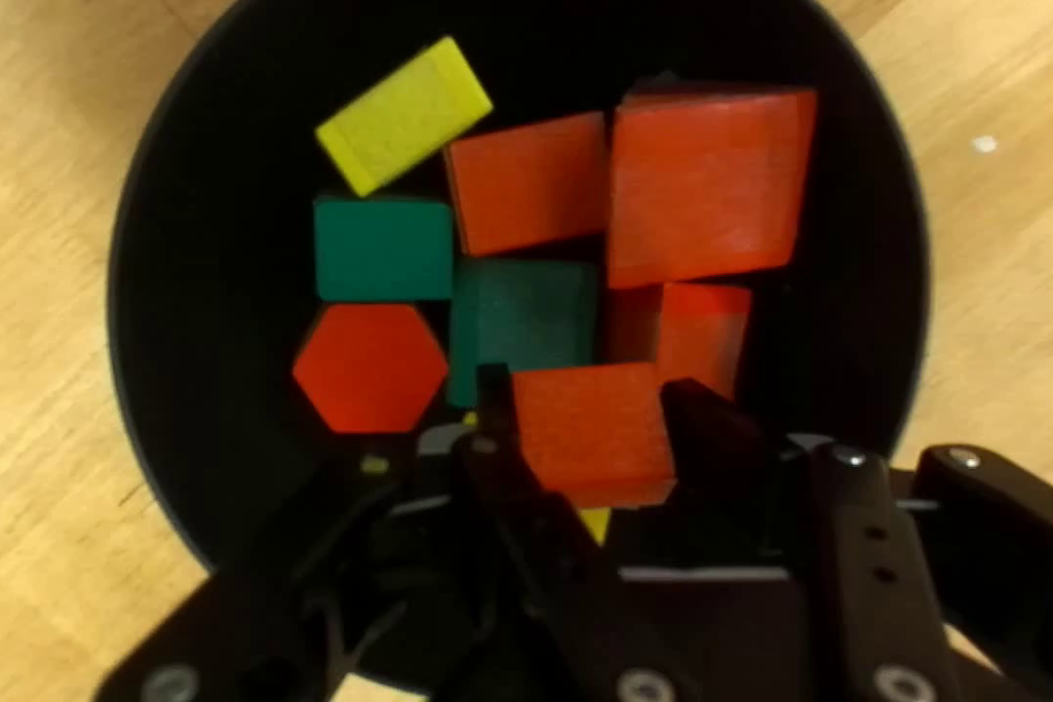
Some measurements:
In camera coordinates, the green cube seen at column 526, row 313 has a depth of 18.2 cm.
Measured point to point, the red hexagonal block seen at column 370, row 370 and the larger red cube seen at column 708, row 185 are 9.0 cm apart.
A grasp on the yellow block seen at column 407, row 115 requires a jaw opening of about 1.9 cm.
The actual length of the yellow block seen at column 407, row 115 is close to 3.7 cm.
